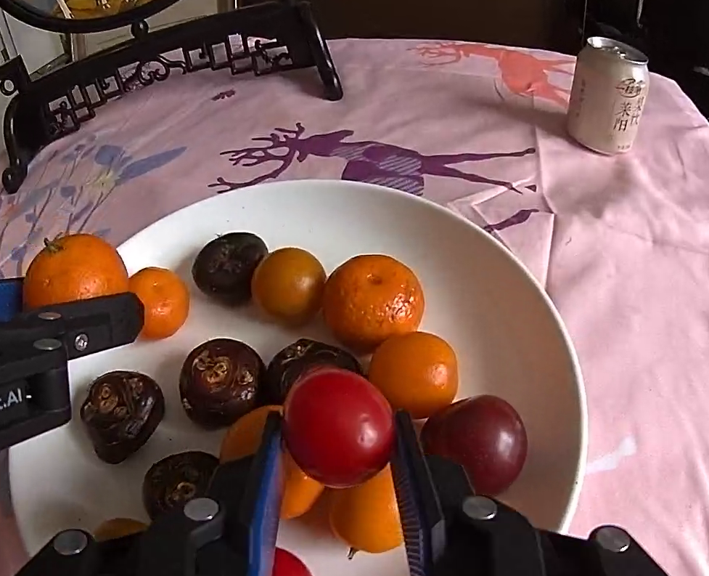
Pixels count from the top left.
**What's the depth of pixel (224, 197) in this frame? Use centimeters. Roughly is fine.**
25 centimeters.

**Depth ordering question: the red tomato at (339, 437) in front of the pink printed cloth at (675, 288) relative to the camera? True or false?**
True.

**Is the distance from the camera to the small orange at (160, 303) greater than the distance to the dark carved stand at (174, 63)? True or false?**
False.

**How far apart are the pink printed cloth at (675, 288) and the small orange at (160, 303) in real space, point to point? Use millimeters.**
287 millimeters.

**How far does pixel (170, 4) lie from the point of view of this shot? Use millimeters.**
367 millimeters.

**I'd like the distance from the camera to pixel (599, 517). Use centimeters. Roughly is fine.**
15 centimeters.

